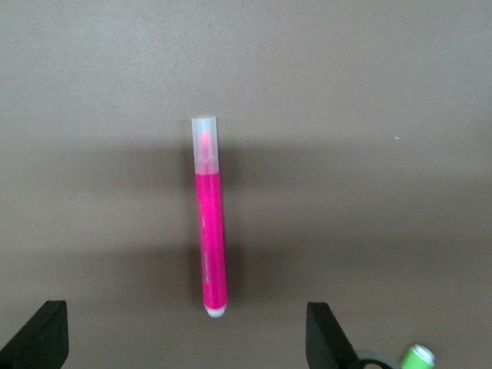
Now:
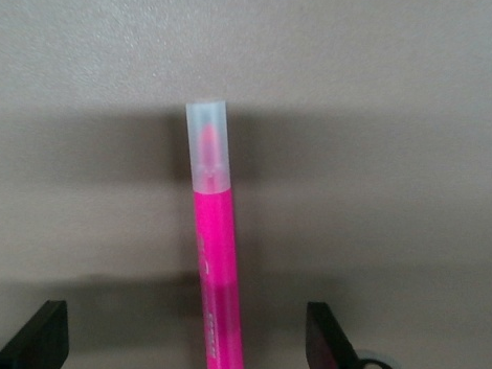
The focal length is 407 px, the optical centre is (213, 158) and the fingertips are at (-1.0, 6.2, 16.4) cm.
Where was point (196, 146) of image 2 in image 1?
[197, 145]
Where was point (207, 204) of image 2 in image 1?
[204, 181]
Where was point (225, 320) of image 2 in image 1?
[215, 259]
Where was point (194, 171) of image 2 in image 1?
[196, 161]
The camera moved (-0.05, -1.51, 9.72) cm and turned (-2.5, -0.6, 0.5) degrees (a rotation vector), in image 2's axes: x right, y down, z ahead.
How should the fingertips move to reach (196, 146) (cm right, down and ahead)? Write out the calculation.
In image 1: (197, 145)
Lens distortion: small
With the camera's turn undone = (197, 145) rotated by (2.5, 0.6, -0.5) degrees = (201, 127)
Parallax in y = 127 - 146 = -19 px
Pixels from centre = 127 - 158 = -31 px
Depth = (focal length · move down - pixels from centre · move ahead) / parallax = (407 · (-1.51) - (-31) · 9.72) / (-19) = (-614.57 - (-301.32)) / (-19) = -313.25 / (-19) = 16.5 cm
Right of the camera = (x - centre x) · depth / focal length = (196 - 213) · 16.5 / 407 = -0.7 cm
Down from the camera = (y - centre y) · depth / focal length = (146 - 158) · 16.5 / 407 = -0.5 cm
Offset = (right, down, depth) - fingertips = (-0.7, -0.5, 16.5) - (-1.0, 6.2, 16.4) = (0.3, -6.7, 0.1) cm
Between the fingers? no
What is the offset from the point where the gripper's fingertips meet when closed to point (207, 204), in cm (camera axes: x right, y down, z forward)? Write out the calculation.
In image 1: (204, 181)
Lens distortion: small
With the camera's turn undone = (204, 181) rotated by (2.5, 0.6, -0.5) degrees = (208, 163)
Parallax in y = 163 - 204 = -41 px
Pixels from centre = 163 - 158 = 5 px
Depth = (focal length · move down - pixels from centre · move ahead) / parallax = (407 · (-1.51) - 5 · 9.72) / (-41) = (-614.57 - 48.6) / (-41) = -663.17 / (-41) = 16.2 cm
Right of the camera = (x - centre x) · depth / focal length = (207 - 213) · 16.2 / 407 = -0.2 cm
Down from the camera = (y - centre y) · depth / focal length = (204 - 158) · 16.2 / 407 = 1.8 cm
Offset = (right, down, depth) - fingertips = (-0.2, 1.8, 16.2) - (-1.0, 6.2, 16.4) = (0.8, -4.4, -0.2) cm
Between the fingers? no
